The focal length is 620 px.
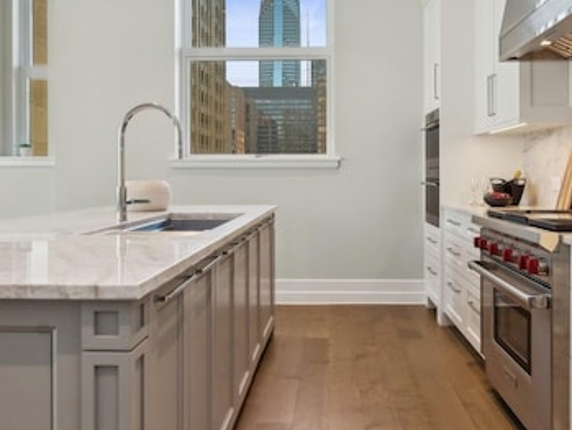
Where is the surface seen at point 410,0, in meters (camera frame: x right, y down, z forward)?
(1.04, -1.79, 5.04)

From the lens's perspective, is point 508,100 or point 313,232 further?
point 313,232

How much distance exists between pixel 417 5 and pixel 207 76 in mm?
1909

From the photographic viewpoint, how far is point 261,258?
11.7 ft

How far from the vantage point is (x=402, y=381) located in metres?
3.20

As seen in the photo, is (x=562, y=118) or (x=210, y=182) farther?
(x=210, y=182)

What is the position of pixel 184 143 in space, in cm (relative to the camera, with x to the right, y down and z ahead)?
(-89, -63, 541)

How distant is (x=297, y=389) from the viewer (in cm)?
310

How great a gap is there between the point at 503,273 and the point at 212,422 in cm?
140

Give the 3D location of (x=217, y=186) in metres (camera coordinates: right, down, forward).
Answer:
(-0.59, -0.25, 5.30)

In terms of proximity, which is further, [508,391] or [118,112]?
[118,112]

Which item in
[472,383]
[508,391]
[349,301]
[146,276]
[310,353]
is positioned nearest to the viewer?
[146,276]

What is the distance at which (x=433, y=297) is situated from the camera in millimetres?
4646

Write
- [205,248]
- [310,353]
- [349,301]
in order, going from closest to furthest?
1. [205,248]
2. [310,353]
3. [349,301]

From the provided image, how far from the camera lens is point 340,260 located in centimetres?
522

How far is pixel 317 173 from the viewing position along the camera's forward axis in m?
5.22

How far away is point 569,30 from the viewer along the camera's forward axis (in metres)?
2.59

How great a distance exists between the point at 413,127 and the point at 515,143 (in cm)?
103

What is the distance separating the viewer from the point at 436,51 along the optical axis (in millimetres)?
4453

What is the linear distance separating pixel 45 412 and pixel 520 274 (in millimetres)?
1851

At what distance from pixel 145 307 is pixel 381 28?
4.29 metres

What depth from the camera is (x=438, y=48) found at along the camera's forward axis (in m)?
4.36

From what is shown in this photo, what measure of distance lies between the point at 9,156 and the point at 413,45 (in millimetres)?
3765
